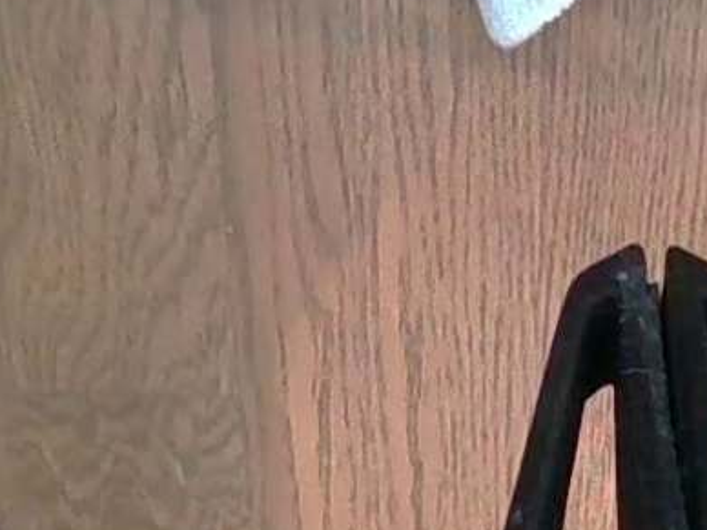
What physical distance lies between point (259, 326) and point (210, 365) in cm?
2.9

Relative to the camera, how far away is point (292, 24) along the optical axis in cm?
47.2

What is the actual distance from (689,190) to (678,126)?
0.087ft

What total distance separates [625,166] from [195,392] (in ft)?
0.683

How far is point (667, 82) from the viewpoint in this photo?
0.455 metres

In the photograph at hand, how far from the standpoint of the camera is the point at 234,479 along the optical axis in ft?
1.778

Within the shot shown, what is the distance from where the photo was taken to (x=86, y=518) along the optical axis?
0.558 m

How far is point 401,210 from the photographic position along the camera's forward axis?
0.490 meters

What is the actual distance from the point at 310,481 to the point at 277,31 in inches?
7.74

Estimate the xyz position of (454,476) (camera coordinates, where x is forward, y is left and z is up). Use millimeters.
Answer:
(526, -45, -94)

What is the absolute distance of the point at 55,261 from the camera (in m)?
0.518

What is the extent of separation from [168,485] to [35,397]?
0.068 metres

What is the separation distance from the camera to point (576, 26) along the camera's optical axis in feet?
1.491

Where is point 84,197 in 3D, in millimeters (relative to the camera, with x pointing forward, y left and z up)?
(507, 106, 26)

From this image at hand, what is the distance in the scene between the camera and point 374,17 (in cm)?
46.6

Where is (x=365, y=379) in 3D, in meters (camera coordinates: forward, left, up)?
(0.518, -0.006, -0.050)

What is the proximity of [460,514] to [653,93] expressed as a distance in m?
0.206

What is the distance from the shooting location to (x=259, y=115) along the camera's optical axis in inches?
19.09
